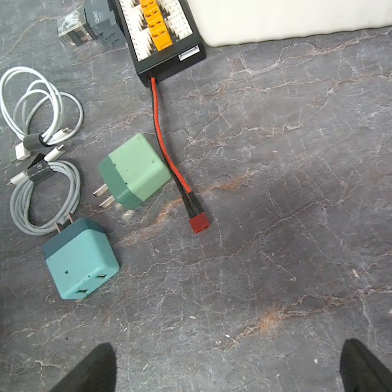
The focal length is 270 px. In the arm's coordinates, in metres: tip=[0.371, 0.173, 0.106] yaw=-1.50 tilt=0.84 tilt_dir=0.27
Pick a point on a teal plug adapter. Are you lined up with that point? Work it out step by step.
Teal plug adapter: pixel (80, 264)
Spot straight below the gripper: (256, 343)
Error right in the picture ≈ -0.124 m
Error up in the picture ≈ 0.049 m
Picture right, in the arm's axes = (cos(yaw), sin(yaw)) = (cos(-1.50), sin(-1.50)) = (0.071, -0.997)
Picture up, in the arm's axes = (-sin(yaw), cos(yaw)) = (0.997, 0.071)
Move = error right × picture right + error up × picture up = -0.124 × (0.071, -0.997) + 0.049 × (0.997, 0.071) = (0.040, 0.127) m
Goal = tip + move = (0.371, 0.173) + (0.040, 0.127) = (0.411, 0.300) m
Length of the move = √(0.040² + 0.127²) = 0.133 m
Lined up (within 0.02 m)? 0.133 ≥ 0.02, so no
